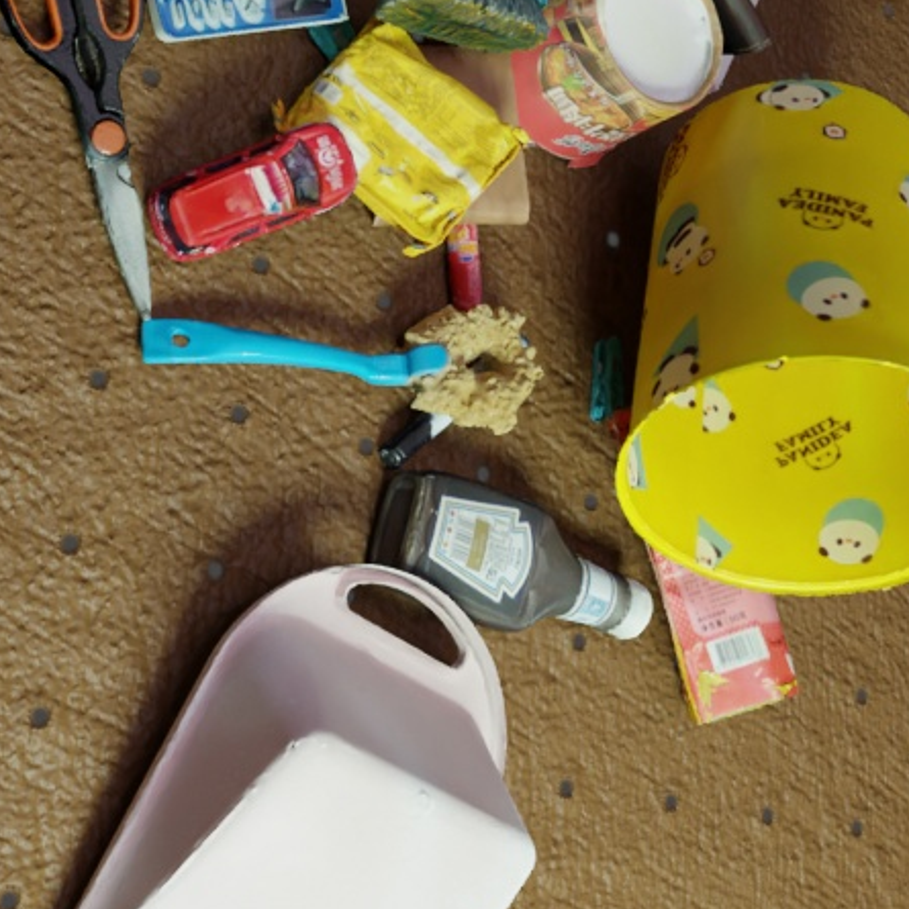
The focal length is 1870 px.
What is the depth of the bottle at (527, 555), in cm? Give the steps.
Edge pixels: (376, 516), (653, 619)
Real size ~ 17.8 cm
Apparent size = sqrt((653 - 376)**2 + (619 - 516)**2) = 296 px
Distance from the camera = focal length * real size / apparent size = 1870 * 17.8 / 296 = 112.5 cm
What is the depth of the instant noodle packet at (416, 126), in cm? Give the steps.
Edge pixels: (322, 70), (470, 211)
Real size ~ 12.1 cm
Apparent size = sqrt((470 - 322)**2 + (211 - 70)**2) = 204 px
Distance from the camera = focal length * real size / apparent size = 1870 * 12.1 / 204 = 110.9 cm
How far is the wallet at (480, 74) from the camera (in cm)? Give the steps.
Edge pixels: (464, 50), (508, 227)
Real size ~ 11.3 cm
Apparent size = sqrt((508 - 464)**2 + (227 - 50)**2) = 182 px
Distance from the camera = focal length * real size / apparent size = 1870 * 11.3 / 182 = 116.1 cm
